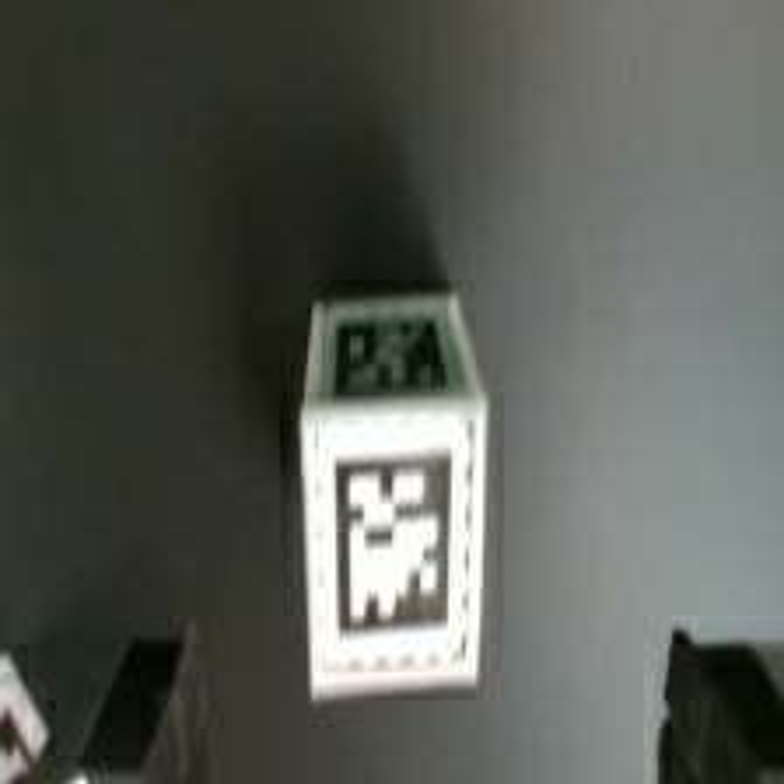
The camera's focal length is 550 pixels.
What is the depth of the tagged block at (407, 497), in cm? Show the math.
Real span ≈ 3.0 cm
Opposite edges: (306, 497), (481, 497)
Span in pixels = 481 - 306 = 175 px
Depth = focal length · real span / span in pixels = 550 · 3.0 / 175 = 9.4 cm
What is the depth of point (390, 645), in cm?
10.0
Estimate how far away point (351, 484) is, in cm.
9.3
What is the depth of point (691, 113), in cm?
11.5
